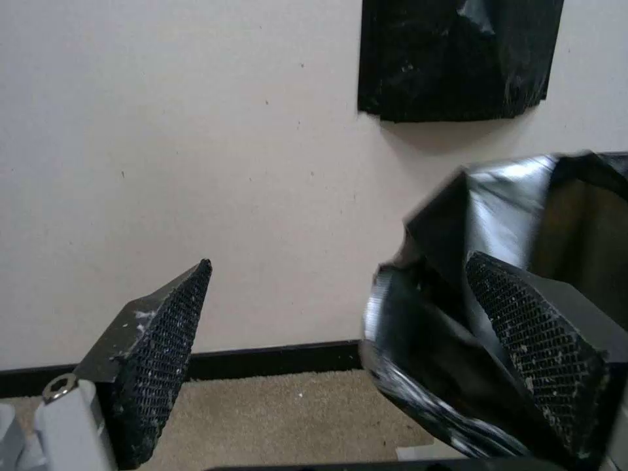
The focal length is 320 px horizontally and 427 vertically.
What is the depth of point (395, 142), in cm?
56.3
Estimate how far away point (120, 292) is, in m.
0.626
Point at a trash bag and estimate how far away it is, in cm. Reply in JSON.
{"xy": [441, 59], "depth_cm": 48.1}
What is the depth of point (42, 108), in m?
0.521
